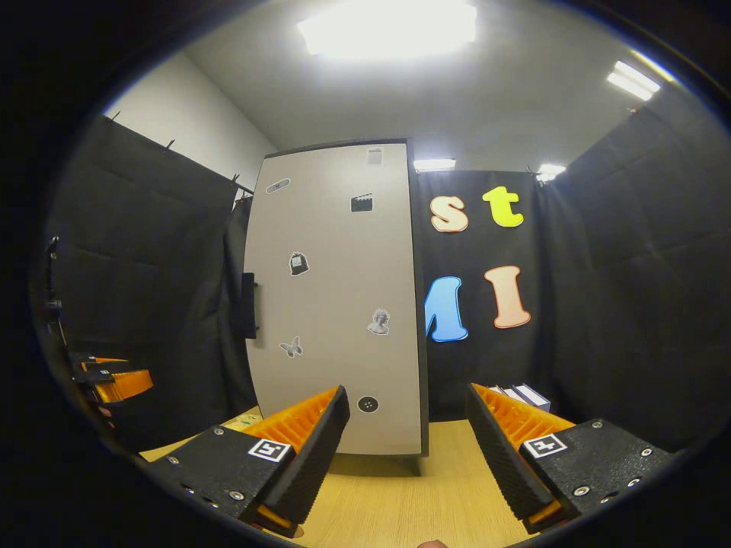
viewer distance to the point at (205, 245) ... 41.3 in
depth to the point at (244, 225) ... 44.1 in
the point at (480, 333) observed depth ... 34.0 in
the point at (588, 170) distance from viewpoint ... 23.5 in
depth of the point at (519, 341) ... 31.8 in
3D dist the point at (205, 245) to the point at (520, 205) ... 62.7 in
